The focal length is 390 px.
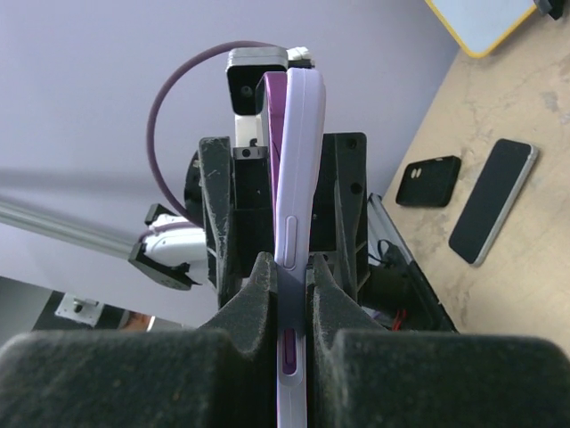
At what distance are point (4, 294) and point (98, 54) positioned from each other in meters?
3.389

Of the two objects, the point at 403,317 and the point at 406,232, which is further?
the point at 406,232

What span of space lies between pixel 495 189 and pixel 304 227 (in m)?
0.387

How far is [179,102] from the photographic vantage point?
0.713 meters

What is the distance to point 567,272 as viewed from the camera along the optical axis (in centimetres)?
32.0

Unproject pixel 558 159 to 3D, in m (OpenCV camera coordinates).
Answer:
(0.269, -0.054, 0.368)

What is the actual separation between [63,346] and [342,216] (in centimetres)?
20.5

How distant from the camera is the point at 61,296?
122.3 centimetres

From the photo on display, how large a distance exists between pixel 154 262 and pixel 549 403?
22.08 inches

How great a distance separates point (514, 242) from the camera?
0.389 meters

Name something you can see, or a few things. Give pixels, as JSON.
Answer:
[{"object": "purple phone", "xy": [273, 116]}]

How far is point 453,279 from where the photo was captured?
467 mm

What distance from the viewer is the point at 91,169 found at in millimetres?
777

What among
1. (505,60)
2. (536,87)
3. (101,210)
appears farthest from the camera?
(101,210)

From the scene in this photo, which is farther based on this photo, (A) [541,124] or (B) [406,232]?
(B) [406,232]

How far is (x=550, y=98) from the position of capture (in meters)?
0.403

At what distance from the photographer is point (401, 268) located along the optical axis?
1.890 ft

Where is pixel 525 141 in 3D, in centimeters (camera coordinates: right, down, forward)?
(26.8, -8.1, 42.1)
